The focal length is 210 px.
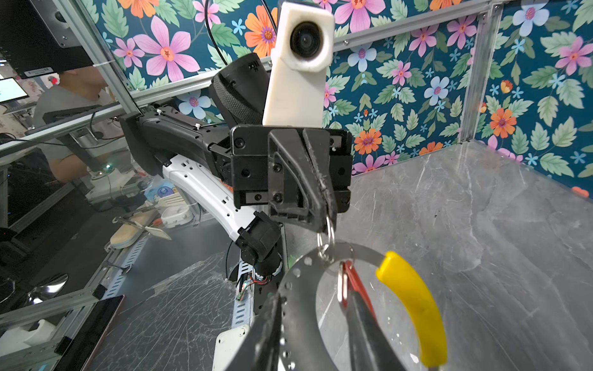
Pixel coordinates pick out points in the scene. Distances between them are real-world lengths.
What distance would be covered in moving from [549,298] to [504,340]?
116 mm

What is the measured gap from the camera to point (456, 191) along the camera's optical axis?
0.562 m

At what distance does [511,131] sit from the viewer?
1.983ft

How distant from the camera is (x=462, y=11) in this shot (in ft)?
1.799

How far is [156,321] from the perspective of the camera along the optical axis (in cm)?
51.5

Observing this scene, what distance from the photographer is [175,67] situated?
0.577 m

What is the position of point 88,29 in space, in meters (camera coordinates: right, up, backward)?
(-0.459, 0.324, -0.508)

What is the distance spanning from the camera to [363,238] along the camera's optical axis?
53.3cm

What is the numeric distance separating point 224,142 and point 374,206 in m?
0.451

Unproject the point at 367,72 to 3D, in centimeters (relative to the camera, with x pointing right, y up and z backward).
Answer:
(22.1, 32.6, -63.5)

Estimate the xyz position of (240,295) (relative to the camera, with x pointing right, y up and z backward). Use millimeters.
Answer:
(-119, -224, -483)

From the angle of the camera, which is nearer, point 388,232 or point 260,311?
point 260,311

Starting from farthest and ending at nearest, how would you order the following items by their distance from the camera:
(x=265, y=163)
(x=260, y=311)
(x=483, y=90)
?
1. (x=483, y=90)
2. (x=265, y=163)
3. (x=260, y=311)

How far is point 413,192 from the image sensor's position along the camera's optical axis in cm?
60.2

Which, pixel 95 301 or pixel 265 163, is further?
pixel 95 301

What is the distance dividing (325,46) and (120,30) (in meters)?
0.634

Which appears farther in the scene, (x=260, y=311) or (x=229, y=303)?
(x=229, y=303)

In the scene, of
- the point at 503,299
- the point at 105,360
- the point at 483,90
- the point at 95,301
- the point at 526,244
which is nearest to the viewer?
the point at 503,299

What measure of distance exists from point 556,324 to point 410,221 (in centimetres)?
27.9

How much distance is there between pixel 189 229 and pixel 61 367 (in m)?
0.350

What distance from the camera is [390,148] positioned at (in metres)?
0.777

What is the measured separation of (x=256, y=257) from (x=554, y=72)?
2.666ft

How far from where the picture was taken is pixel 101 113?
0.649m
